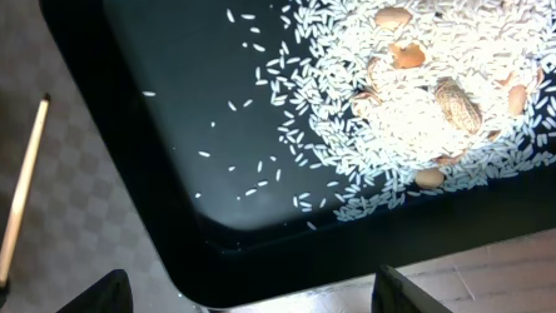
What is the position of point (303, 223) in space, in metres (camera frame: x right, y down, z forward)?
(0.014, 0.038, 0.233)

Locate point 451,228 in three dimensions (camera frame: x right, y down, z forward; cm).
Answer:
(8.3, 3.5, 20.2)

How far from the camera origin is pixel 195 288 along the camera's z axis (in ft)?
0.695

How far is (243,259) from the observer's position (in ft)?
0.777

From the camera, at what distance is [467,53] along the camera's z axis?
0.195 metres

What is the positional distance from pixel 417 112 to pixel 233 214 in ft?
0.372

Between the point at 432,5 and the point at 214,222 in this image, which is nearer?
the point at 432,5

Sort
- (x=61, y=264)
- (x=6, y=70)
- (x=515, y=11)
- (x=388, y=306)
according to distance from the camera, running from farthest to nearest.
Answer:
(x=61, y=264), (x=6, y=70), (x=515, y=11), (x=388, y=306)

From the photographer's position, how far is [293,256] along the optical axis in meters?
0.227

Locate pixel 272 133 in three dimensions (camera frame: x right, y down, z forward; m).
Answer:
(-0.003, -0.012, 0.219)

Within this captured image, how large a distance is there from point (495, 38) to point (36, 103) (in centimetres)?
24.3

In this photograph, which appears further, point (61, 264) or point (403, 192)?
point (61, 264)

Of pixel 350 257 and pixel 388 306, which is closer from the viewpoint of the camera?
pixel 388 306

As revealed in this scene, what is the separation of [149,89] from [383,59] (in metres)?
0.122

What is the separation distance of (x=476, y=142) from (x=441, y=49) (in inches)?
1.96

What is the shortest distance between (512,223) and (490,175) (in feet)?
0.102

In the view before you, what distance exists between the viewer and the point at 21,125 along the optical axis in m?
0.230

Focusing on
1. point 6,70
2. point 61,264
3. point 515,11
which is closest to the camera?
point 515,11

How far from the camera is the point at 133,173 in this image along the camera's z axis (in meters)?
0.198

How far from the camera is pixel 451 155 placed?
0.212 meters

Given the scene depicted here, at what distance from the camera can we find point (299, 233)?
0.770 ft

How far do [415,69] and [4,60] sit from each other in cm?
22.3

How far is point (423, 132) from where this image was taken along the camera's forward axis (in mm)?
207
